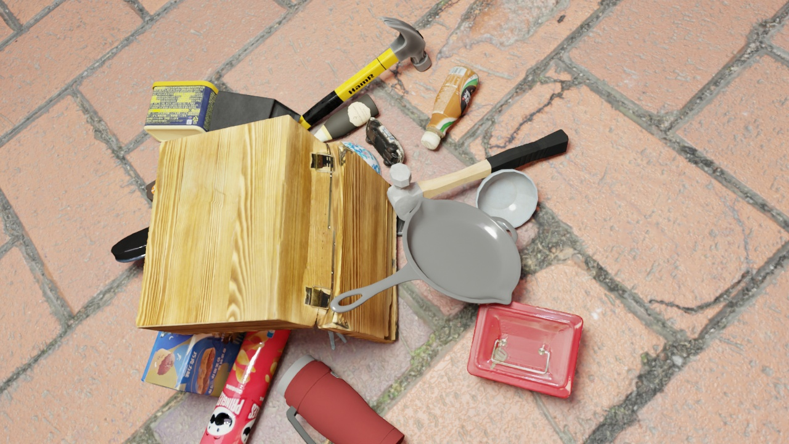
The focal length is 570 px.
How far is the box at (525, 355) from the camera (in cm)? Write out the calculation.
Edges: (472, 338), (577, 360)
True size ≈ 16.4 cm
Apparent size = √((577 − 472)² + (360 − 338)²) = 107 px
Depth = focal length × true size ÷ apparent size = 570 × 16.4 ÷ 107 = 87.4 cm
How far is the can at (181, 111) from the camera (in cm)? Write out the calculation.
Edges: (148, 111), (212, 111)
True size ≈ 13.1 cm
Apparent size = 212 − 148 = 64 px
Depth = focal length × true size ÷ apparent size = 570 × 13.1 ÷ 64 = 116.7 cm
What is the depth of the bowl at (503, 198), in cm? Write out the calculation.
Edges: (481, 181), (535, 208)
True size ≈ 10.3 cm
Apparent size = √((535 − 481)² + (208 − 181)²) = 60 px
Depth = focal length × true size ÷ apparent size = 570 × 10.3 ÷ 60 = 97.8 cm
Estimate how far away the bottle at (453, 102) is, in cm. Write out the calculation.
Edges: (469, 68), (428, 149)
True size ≈ 16.9 cm
Apparent size = √((469 − 428)² + (149 − 68)²) = 91 px
Depth = focal length × true size ÷ apparent size = 570 × 16.9 ÷ 91 = 105.9 cm
